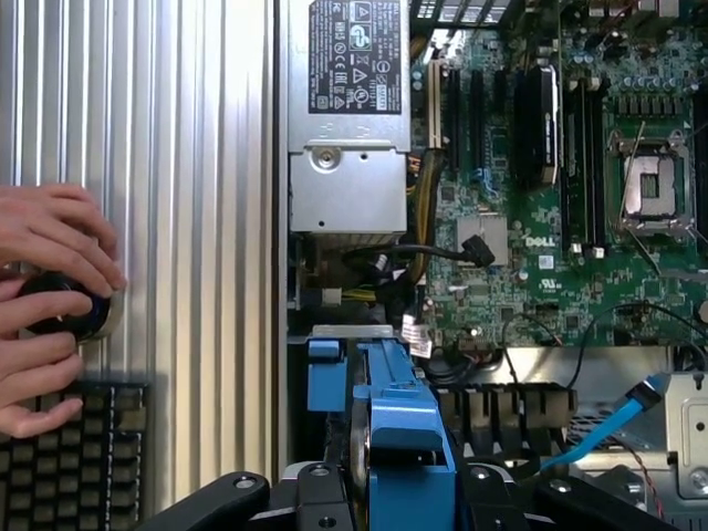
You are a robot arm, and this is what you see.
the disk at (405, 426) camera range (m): 0.102
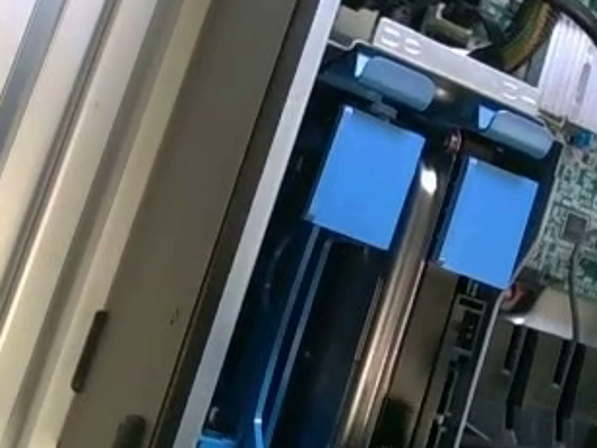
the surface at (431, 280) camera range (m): 0.175
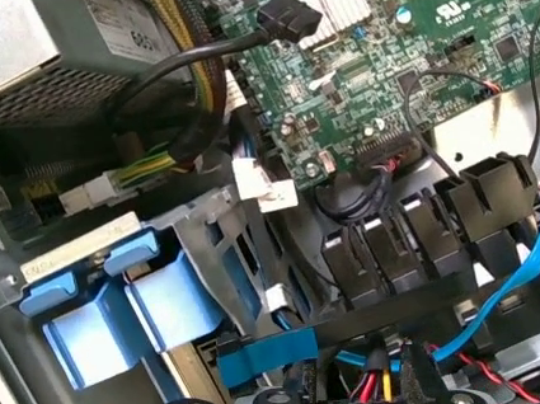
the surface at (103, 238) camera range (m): 0.170
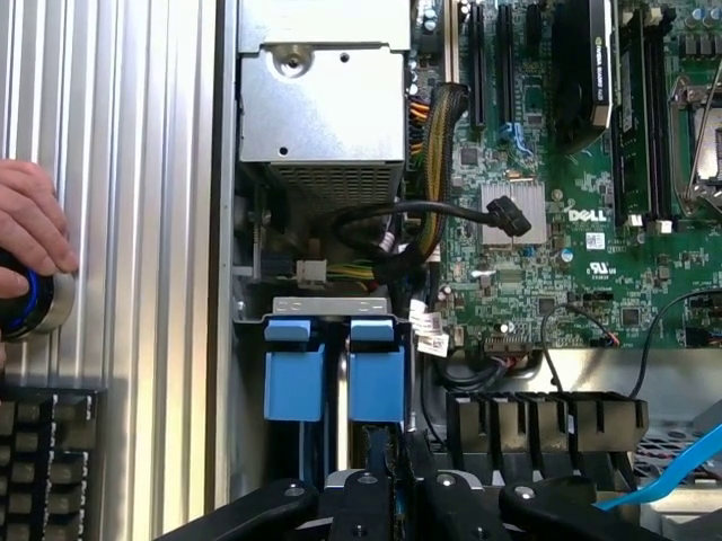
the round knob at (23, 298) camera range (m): 0.302
